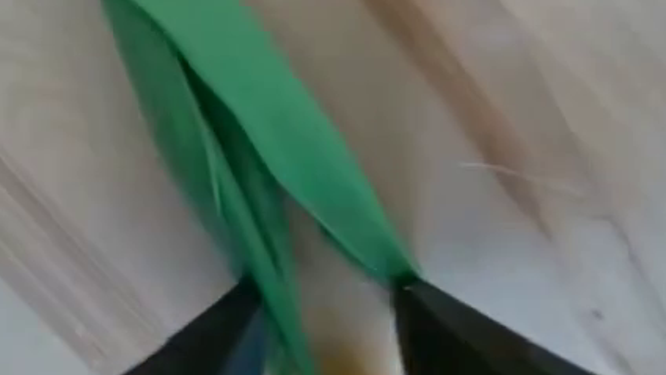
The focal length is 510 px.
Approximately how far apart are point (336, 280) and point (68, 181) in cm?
6.3

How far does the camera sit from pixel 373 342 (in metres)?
0.109

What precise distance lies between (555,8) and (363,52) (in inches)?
1.31

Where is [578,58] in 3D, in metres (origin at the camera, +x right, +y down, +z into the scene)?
(0.043, -0.023, 0.096)

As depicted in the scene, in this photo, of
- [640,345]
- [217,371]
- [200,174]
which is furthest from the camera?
[640,345]

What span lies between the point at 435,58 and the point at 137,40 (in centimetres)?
5.4

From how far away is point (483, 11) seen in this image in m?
0.094

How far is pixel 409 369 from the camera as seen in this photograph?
10.3cm

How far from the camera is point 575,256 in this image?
4.30 inches

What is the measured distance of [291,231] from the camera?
10.1cm

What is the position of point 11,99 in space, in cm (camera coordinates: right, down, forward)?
(-6.9, -1.9, 10.4)

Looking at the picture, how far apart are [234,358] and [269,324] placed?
33 millimetres

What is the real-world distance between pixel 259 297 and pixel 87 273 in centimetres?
5.1

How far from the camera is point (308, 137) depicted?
0.090 metres

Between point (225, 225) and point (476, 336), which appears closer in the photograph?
point (476, 336)

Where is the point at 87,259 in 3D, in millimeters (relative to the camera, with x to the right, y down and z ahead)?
(-58, 17, 116)

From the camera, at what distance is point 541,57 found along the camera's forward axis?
0.096 metres

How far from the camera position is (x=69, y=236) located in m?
0.114

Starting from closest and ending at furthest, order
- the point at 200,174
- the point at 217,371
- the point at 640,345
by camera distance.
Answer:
the point at 217,371 → the point at 200,174 → the point at 640,345

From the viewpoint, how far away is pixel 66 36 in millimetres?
99

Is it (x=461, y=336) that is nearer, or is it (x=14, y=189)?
(x=461, y=336)

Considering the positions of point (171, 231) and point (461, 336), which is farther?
point (171, 231)

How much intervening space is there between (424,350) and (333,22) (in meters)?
0.062
